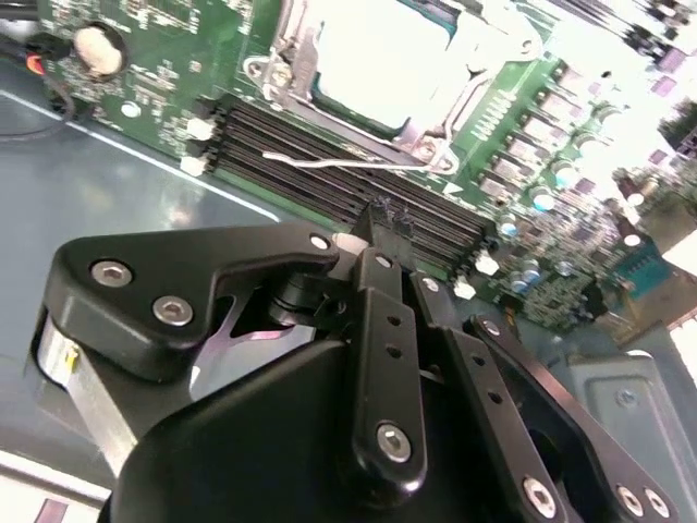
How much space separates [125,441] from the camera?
0.06 meters

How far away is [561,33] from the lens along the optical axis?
0.509 ft

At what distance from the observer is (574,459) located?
87 mm

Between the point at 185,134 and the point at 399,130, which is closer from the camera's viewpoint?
the point at 399,130

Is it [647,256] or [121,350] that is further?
[647,256]

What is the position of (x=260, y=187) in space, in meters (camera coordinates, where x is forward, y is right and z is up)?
(0.221, -0.044, 0.036)

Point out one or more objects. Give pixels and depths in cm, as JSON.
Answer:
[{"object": "cpu cover", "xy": [436, 122], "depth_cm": 18.0}]

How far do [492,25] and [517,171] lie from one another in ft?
0.20

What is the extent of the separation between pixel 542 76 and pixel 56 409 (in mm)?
184

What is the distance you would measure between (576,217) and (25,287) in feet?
0.75

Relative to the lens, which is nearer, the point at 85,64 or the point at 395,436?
the point at 395,436

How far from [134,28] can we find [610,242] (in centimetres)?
23.7

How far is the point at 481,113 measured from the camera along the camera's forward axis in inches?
7.05

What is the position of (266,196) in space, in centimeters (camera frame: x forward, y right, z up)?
(22.5, -4.2, 3.2)

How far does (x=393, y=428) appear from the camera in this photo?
65mm

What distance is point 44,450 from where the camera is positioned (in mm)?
114

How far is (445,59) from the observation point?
0.534 ft

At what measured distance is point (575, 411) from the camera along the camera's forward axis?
0.10 m
